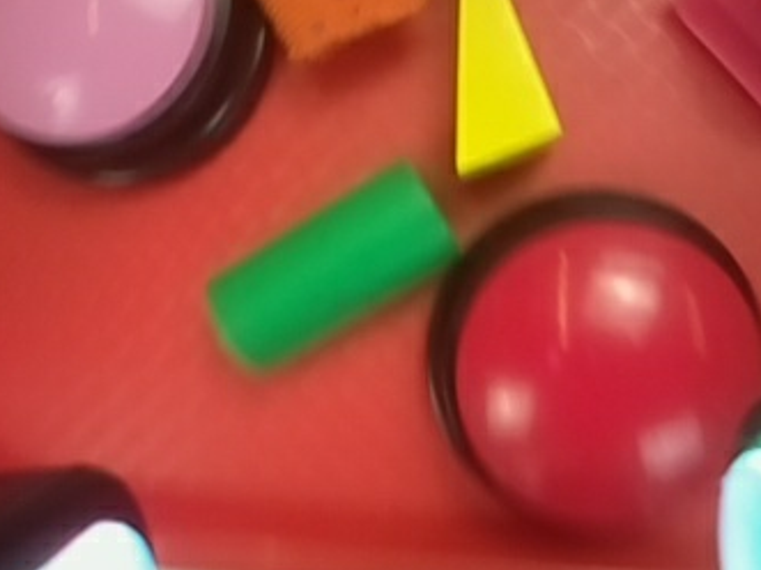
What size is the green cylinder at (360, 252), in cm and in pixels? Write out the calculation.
Physical size: about 6.1 cm
Endpoints: (222, 339), (436, 205)
Size in the image = sqrt((436 - 222)^2 + (339 - 205)^2) = 252 px
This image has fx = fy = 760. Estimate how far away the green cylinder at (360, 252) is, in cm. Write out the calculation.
Distance from the camera = focal length * physical size / size in the image = 760 * 6.1 / 252 = 18.4 cm
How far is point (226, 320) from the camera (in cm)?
18.3
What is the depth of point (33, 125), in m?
0.183
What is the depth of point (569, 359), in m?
0.171
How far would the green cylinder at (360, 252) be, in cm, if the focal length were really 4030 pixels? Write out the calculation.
Distance from the camera = focal length * physical size / size in the image = 4030 * 6.1 / 252 = 97.6 cm
